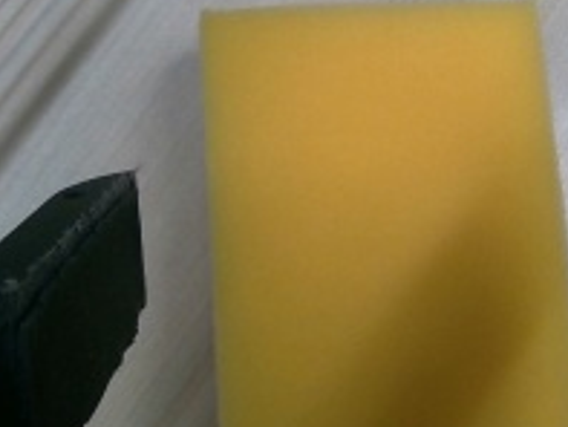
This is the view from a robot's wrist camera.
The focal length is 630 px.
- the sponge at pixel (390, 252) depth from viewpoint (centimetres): 12
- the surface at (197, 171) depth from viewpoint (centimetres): 15
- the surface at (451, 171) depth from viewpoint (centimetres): 12
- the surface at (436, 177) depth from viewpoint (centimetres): 12
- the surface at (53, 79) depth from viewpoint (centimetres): 15
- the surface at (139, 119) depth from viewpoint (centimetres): 15
